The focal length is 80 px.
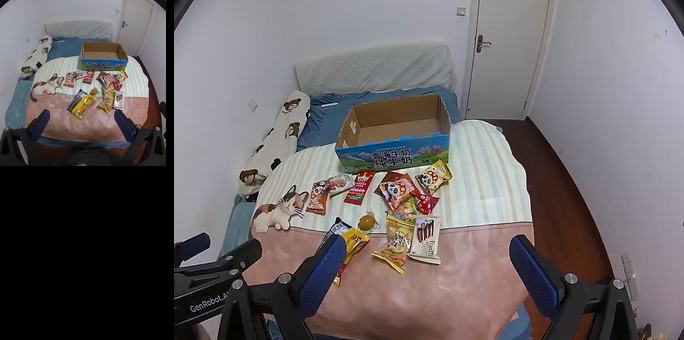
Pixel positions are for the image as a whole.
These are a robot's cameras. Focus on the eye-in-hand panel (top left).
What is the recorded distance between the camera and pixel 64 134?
33.8 cm

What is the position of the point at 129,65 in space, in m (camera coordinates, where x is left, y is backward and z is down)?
(-0.324, -0.474, -0.129)

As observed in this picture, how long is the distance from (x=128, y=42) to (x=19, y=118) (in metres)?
2.47

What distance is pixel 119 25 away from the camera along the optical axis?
127.8 cm

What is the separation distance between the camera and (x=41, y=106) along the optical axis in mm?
397

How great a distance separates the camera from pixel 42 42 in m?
1.02

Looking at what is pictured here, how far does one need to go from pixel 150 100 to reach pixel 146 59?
1057 millimetres

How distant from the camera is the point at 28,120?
0.35 metres

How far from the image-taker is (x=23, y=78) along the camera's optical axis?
82.0cm

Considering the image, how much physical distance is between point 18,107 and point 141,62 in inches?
102.56

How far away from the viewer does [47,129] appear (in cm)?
34.3

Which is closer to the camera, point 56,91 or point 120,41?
point 56,91

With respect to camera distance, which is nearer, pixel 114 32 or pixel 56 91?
pixel 56 91

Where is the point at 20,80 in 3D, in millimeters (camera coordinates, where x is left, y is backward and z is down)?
(804, -779, -39)

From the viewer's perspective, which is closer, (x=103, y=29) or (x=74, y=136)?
(x=74, y=136)

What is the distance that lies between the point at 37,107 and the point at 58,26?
5.408ft

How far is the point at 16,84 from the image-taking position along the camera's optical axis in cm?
72.6
